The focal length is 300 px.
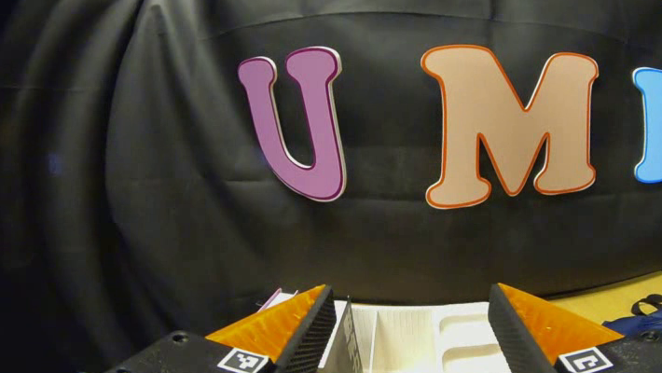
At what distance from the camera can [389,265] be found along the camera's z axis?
0.613m

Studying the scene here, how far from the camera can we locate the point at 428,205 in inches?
21.06

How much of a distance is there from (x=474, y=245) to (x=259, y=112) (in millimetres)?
524

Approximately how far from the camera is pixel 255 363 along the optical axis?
0.289 feet

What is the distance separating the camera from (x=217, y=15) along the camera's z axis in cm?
53.7

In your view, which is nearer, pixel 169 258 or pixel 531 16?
pixel 531 16

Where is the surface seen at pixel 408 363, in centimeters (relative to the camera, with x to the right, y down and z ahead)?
(10.3, 34.0, 40.9)

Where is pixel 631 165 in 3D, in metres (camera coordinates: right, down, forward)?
(0.596, -0.032, 0.372)

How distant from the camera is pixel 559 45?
347 millimetres

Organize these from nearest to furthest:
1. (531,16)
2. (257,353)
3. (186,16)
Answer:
(257,353), (531,16), (186,16)

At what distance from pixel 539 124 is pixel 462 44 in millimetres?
211

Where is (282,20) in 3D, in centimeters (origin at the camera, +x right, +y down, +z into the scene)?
(-11.9, -35.7, 50.1)

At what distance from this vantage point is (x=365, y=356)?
42.5cm

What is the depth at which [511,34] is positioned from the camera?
37.4cm

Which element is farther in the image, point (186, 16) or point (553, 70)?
point (186, 16)

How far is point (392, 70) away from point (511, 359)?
48.7 centimetres

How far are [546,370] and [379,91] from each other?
1.623ft

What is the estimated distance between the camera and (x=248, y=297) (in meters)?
0.723

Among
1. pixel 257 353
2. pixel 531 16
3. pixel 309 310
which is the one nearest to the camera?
pixel 257 353

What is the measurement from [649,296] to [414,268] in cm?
60.8

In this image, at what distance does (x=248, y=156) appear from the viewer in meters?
0.616

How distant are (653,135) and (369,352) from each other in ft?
2.431

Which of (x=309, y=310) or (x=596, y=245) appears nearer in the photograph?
(x=309, y=310)
